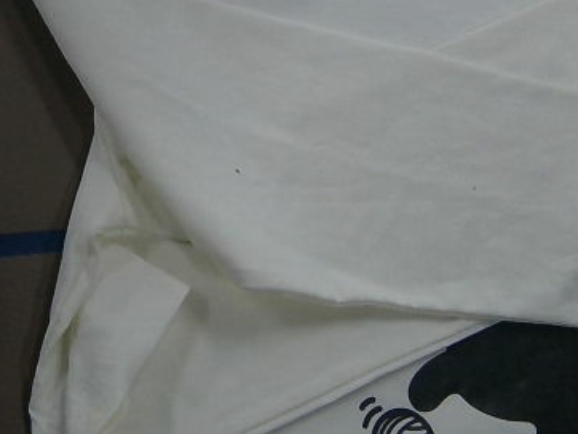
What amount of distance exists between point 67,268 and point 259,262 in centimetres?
8.6

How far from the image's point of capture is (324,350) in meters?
0.341

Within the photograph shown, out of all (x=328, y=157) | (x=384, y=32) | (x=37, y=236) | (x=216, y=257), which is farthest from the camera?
(x=384, y=32)

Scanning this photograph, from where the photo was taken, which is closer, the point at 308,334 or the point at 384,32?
the point at 308,334

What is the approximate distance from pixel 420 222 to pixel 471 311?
1.93 inches

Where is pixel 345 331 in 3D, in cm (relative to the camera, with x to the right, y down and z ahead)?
(2.6, 5.2, 34.6)

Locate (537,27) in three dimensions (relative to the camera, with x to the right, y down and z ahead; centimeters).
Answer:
(14.0, -10.7, 42.7)

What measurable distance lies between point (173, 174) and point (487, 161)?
0.164 m

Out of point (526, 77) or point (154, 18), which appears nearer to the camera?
point (154, 18)

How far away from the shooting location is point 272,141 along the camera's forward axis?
1.184ft

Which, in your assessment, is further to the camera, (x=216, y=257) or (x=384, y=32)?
(x=384, y=32)

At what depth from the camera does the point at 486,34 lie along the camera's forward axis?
416 mm

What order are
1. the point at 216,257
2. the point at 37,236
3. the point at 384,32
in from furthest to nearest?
the point at 384,32 → the point at 216,257 → the point at 37,236

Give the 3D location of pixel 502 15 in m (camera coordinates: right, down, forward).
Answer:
(0.120, -0.114, 0.423)

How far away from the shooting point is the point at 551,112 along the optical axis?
1.355 ft

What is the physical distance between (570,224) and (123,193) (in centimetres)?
22.9

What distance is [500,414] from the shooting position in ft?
1.191

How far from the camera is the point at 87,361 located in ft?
1.008

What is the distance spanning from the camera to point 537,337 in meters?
0.378

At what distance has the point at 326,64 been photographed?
38.0cm

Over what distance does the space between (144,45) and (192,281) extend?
11.7 centimetres

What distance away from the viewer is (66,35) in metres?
0.340

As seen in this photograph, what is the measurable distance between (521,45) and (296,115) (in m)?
0.144
